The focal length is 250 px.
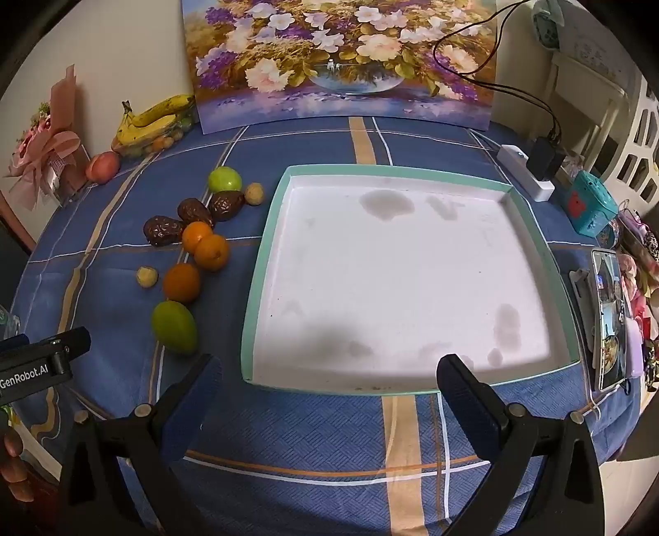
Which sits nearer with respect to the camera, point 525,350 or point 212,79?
point 525,350

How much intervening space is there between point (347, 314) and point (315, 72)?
1.333 ft

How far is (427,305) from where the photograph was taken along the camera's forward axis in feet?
0.66

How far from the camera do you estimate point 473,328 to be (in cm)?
18.7

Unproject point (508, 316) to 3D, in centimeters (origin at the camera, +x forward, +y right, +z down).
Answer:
(18.9, 16.6, 3.1)

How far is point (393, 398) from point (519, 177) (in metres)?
0.38

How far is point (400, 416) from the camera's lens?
15.7 centimetres

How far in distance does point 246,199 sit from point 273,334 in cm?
15.8

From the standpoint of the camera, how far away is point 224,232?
253 mm

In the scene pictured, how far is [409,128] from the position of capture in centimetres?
35.8

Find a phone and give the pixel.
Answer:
[610, 322]

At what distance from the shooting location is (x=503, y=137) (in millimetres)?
375

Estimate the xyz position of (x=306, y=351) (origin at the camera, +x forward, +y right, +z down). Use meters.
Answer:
(0.186, -0.017, 0.052)

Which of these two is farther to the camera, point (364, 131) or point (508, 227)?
point (364, 131)

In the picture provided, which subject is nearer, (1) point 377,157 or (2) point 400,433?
(2) point 400,433

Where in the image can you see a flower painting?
(342, 62)

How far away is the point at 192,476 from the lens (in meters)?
0.13

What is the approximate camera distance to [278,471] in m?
0.14

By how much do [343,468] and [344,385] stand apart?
0.06 meters
